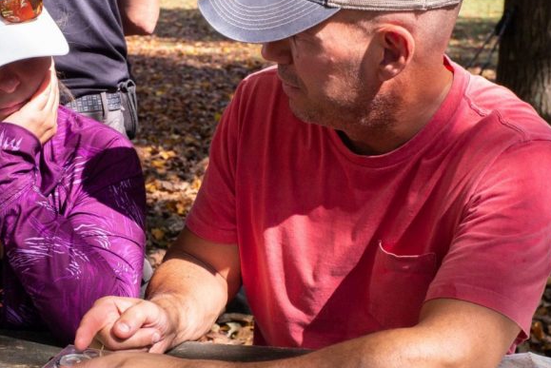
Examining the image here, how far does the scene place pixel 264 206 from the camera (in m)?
2.45

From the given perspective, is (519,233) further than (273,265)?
No

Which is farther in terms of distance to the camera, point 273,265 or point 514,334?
point 273,265

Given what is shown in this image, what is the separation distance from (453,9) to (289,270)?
26.9 inches

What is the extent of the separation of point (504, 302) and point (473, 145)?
362 mm

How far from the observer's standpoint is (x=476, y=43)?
14.5 m

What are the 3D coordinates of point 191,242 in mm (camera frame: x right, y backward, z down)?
(-198, -2568, 140)

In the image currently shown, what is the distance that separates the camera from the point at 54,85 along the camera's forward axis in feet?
8.33

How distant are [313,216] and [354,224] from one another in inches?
3.9

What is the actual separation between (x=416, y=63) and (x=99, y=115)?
53.6 inches

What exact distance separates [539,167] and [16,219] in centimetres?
108

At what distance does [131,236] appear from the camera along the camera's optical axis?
2435 mm

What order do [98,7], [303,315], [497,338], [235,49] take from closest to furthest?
[497,338] → [303,315] → [98,7] → [235,49]

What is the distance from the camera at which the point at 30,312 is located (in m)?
2.45

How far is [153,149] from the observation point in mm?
7694

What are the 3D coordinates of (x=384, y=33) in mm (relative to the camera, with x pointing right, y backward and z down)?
(208, -2102, -287)

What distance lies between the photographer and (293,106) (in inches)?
88.0

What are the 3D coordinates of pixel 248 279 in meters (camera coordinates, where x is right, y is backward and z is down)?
(-0.06, -2.55, 0.22)

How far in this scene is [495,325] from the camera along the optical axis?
1.99 metres

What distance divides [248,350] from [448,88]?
26.9 inches

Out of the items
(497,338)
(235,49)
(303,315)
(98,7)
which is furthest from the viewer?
(235,49)

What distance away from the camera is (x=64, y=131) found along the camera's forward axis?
2.54 m

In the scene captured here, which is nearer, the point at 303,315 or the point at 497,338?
the point at 497,338
